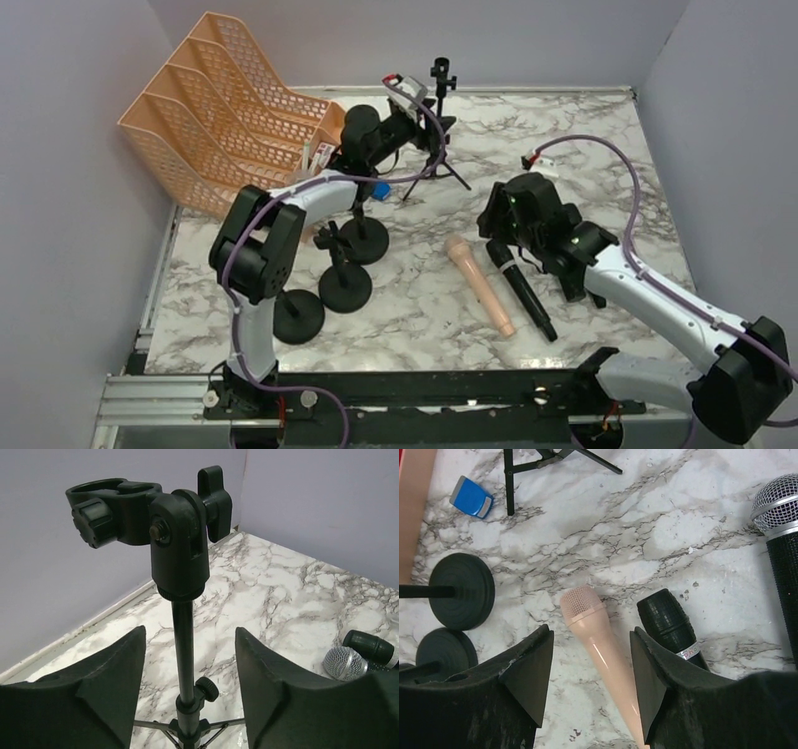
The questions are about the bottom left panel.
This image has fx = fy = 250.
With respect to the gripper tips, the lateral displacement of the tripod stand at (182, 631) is 0.003 m left.
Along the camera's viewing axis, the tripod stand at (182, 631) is 0.123 m out.
